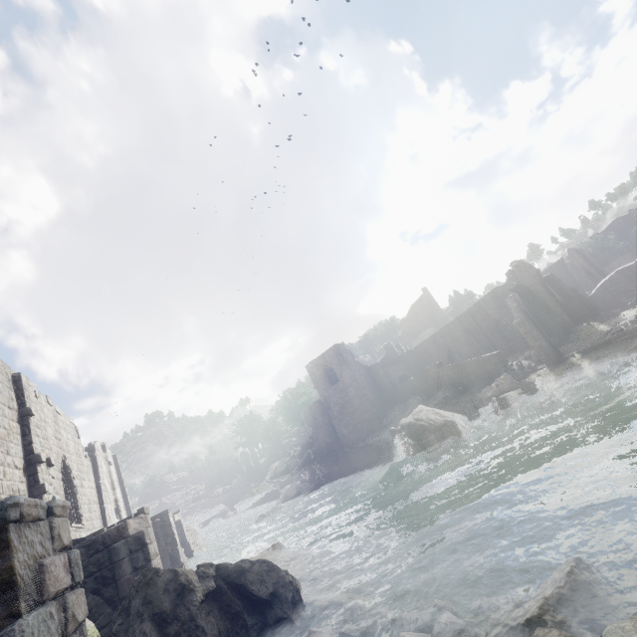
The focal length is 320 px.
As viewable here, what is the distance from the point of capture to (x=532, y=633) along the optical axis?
13.9 ft

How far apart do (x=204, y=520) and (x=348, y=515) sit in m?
30.4

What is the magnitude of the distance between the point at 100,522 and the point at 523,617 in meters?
21.5

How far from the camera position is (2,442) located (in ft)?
32.6

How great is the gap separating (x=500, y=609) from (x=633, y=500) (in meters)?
5.70

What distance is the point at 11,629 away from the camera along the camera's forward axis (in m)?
3.29

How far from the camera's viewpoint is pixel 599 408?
15.1 metres

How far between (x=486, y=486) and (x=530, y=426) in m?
5.69

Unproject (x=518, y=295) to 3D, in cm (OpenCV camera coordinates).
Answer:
(1552, -182, 2477)

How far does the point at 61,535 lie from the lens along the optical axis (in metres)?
4.73

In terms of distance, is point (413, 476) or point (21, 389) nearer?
point (21, 389)

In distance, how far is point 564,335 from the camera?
979 inches

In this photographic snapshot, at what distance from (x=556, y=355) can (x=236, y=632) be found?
80.9 ft

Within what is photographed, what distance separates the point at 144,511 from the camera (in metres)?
11.7

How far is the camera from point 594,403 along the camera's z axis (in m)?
15.9

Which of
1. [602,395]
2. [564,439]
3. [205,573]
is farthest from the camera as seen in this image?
[602,395]

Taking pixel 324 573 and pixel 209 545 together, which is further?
pixel 209 545

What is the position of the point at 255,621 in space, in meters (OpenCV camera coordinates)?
(-1.43, 6.84, 7.19)

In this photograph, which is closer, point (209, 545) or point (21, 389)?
point (21, 389)

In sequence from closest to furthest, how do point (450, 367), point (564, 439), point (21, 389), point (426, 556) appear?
point (426, 556) → point (21, 389) → point (564, 439) → point (450, 367)

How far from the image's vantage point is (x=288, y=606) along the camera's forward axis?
7426 mm

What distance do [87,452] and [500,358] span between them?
99.2ft

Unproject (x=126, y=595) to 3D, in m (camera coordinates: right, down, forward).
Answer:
(-5.89, 8.52, 9.79)
